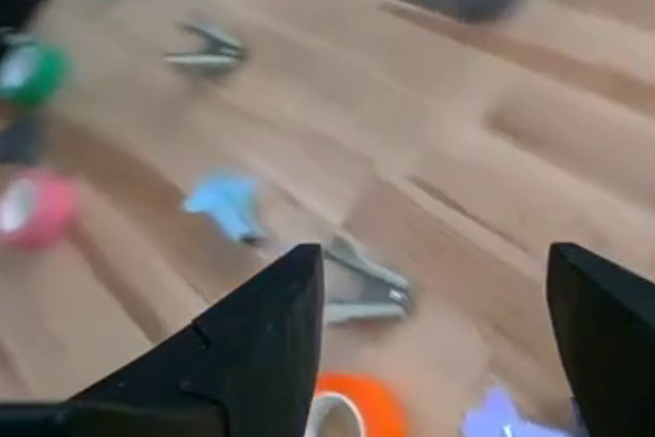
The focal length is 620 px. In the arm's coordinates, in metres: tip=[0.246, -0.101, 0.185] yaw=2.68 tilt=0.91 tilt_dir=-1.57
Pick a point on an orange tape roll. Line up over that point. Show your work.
Orange tape roll: at (346, 392)
Going straight down, the gripper lands at: (645, 375)
Error right in the picture ≈ -0.134 m
Error up in the picture ≈ -0.004 m
Picture right, in the arm's axes = (cos(yaw), sin(yaw)) = (cos(2.68), sin(2.68)) = (-0.895, 0.445)
Picture up, in the arm's axes = (-sin(yaw), cos(yaw)) = (-0.445, -0.895)
Move = error right × picture right + error up × picture up = -0.134 × (-0.895, 0.445) + (-0.004) × (-0.445, -0.895) = (0.122, -0.056) m
New position = tip + move = (0.246, -0.101) + (0.122, -0.056) = (0.368, -0.157) m
Distance to move = √(0.122² + (-0.056)²) = 0.134 m
Lined up before the move (within 0.02 m)? 0.134 ≥ 0.02, so no
